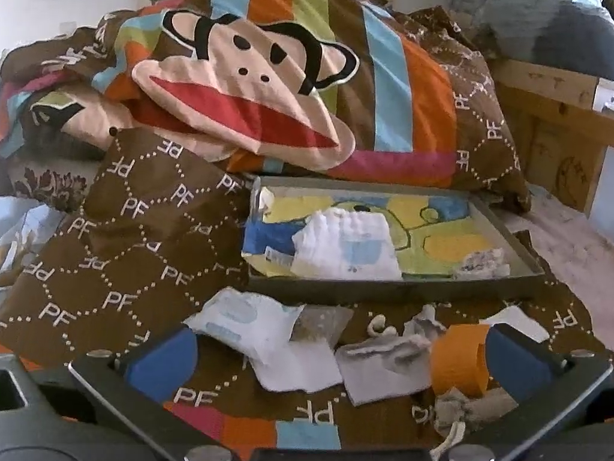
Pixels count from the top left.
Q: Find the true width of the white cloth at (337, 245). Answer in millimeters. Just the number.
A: 125
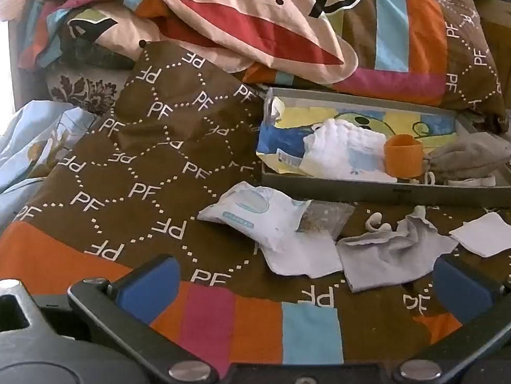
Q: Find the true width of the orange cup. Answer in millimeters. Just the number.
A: 54
